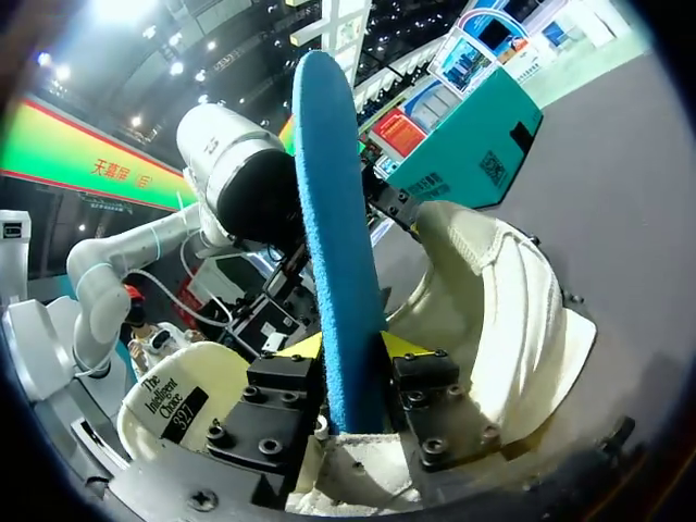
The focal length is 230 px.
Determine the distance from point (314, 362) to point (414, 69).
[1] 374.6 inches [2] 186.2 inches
[1] 374.6 inches
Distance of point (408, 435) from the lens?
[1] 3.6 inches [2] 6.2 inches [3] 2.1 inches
[3] 2.1 inches
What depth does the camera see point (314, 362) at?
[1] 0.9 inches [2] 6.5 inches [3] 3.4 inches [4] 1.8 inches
[3] 3.4 inches
